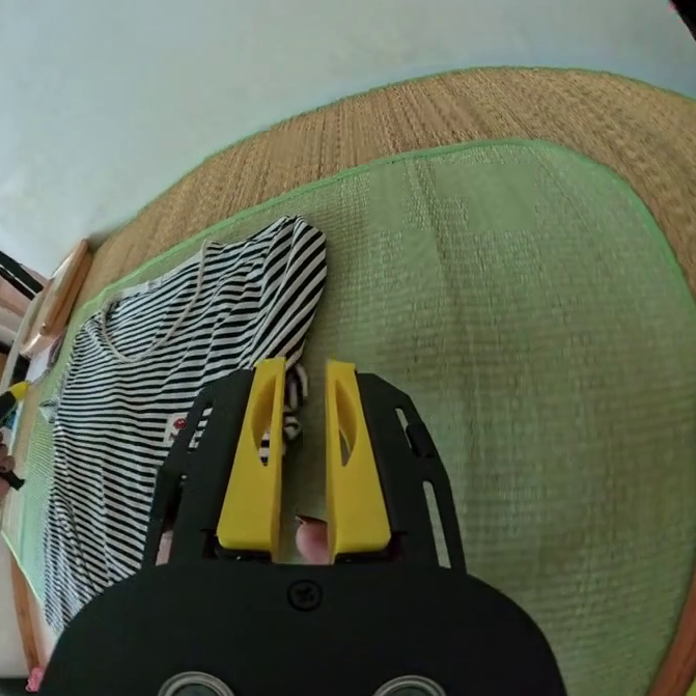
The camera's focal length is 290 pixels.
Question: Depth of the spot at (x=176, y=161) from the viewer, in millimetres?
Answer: 584 mm

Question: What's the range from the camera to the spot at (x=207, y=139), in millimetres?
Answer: 550 mm

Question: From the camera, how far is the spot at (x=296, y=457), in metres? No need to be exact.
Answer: 0.22 m

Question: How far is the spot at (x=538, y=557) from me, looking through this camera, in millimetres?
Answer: 134 mm

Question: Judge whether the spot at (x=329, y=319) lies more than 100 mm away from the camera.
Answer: yes

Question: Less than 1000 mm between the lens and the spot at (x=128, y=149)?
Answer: yes

